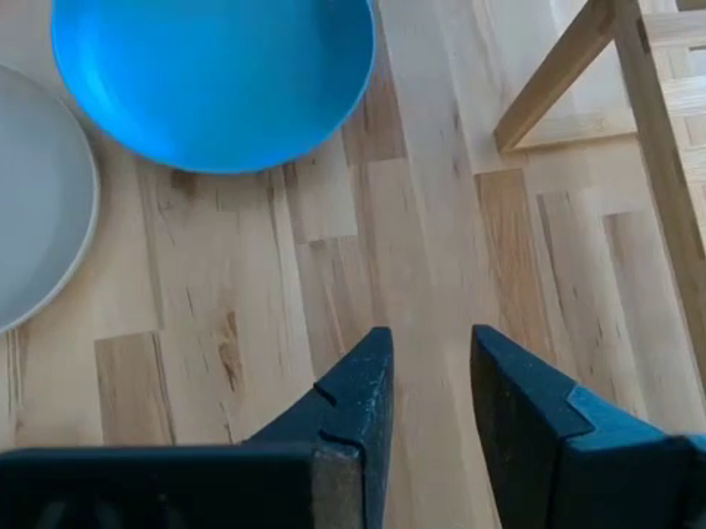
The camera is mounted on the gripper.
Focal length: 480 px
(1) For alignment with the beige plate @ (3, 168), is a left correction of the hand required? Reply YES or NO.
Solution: YES
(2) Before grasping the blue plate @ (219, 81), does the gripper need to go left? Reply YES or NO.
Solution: YES
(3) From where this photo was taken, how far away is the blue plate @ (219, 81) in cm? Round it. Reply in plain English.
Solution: The distance from the camera to the blue plate @ (219, 81) is 32 centimetres.
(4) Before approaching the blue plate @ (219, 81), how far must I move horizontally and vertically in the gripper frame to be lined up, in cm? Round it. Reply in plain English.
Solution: Aligning the claw with the blue plate @ (219, 81) in the gripper frame takes 13 centimetres to the left and 6 centimetres up.
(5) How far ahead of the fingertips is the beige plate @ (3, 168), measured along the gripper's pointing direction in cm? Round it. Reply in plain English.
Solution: Along the tool axis, the beige plate @ (3, 168) sits beyond the tool tip by 21 centimetres.
